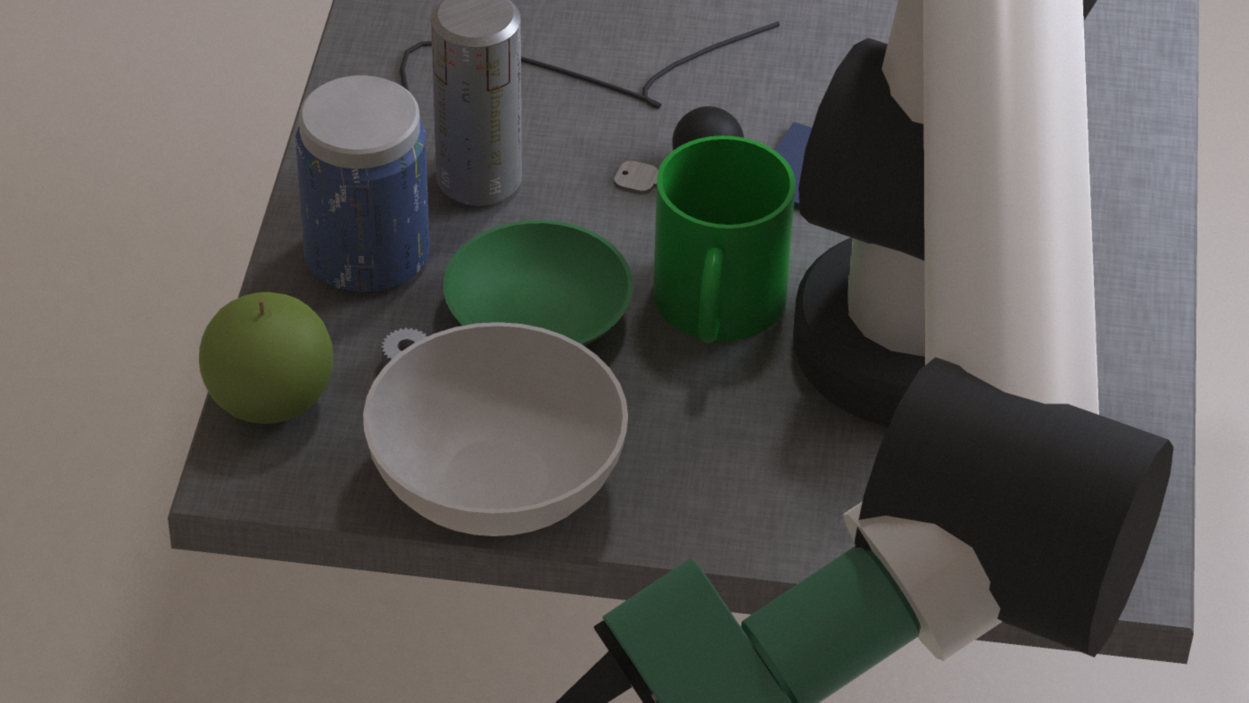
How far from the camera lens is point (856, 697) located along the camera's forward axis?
246.5cm

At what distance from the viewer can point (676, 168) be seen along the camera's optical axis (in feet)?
6.10

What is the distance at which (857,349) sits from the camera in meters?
1.82

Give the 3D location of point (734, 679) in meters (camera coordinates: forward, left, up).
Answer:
(1.472, -0.051, -0.153)

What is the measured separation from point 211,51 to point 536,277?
118.3cm

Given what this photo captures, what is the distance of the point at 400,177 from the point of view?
1.83 m

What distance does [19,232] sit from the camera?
2.82 metres

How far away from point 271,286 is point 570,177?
205 mm

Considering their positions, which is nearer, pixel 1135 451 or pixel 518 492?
pixel 1135 451

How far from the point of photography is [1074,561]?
1441mm

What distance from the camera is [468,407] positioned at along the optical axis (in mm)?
1811

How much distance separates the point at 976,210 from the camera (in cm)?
155.1

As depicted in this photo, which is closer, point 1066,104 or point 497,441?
point 1066,104

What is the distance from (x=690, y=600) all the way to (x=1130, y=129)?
2.158ft

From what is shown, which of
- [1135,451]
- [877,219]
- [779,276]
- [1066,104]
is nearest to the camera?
[1135,451]

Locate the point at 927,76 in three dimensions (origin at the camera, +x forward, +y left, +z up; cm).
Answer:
(163.1, -15.6, 14.2)

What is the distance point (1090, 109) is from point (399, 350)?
49.5 centimetres

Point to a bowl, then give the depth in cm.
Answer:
[495, 426], 181.0 cm
